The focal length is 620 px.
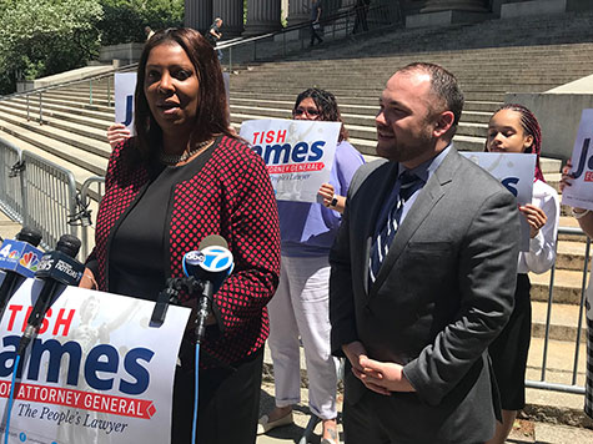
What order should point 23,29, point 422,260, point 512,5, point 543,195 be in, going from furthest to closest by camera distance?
point 23,29 > point 512,5 > point 543,195 > point 422,260

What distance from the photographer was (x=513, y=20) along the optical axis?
19889 millimetres

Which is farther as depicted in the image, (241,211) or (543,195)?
(543,195)

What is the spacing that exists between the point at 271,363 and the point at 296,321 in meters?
0.86

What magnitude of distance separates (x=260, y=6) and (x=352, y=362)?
30253 millimetres

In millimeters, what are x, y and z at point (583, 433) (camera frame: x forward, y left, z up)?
(3907, -1839, -1356)

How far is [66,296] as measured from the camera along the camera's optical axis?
2.09 metres

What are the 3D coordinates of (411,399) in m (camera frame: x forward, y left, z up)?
(2.12, -0.39, -0.61)

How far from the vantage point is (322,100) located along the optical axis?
398 centimetres

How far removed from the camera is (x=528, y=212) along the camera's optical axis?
9.40 feet

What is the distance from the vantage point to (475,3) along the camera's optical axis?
75.4 feet

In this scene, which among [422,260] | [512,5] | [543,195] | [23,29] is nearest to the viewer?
[422,260]

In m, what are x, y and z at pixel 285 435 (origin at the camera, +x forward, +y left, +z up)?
(3.94, 0.07, -1.35)

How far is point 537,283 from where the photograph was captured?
5.34m

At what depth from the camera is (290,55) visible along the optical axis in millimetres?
25084

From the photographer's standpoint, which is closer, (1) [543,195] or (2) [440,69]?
(2) [440,69]

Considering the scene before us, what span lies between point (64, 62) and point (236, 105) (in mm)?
27015

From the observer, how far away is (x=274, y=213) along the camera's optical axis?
222cm

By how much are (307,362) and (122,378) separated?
2.03m

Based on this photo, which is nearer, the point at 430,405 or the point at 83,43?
the point at 430,405

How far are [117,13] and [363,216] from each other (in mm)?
45021

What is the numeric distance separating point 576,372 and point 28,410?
11.4ft

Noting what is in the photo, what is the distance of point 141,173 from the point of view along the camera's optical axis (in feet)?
7.51
